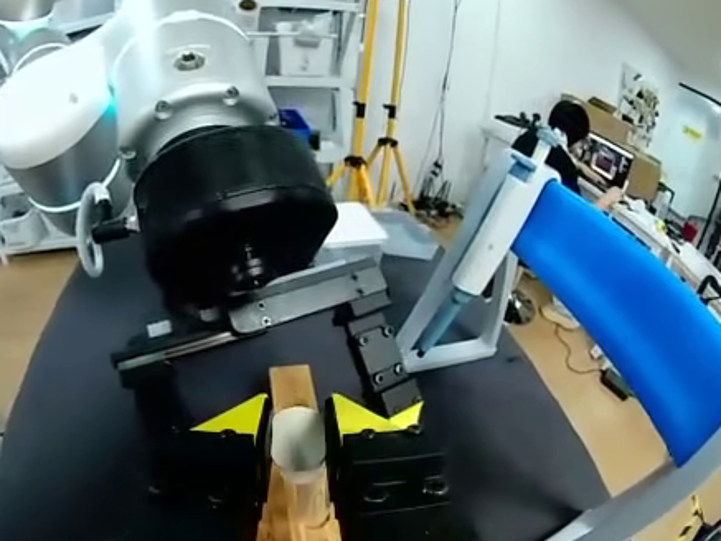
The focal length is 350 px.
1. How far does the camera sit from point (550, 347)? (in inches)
Point (550, 347) sits about 63 in away.
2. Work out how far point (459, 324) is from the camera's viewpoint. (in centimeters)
I'd estimate 49 cm.
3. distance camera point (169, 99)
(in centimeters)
Around 13 cm.
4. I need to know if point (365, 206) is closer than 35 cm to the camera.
No.
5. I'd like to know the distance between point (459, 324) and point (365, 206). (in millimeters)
approx 262 mm
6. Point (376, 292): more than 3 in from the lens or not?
Yes.
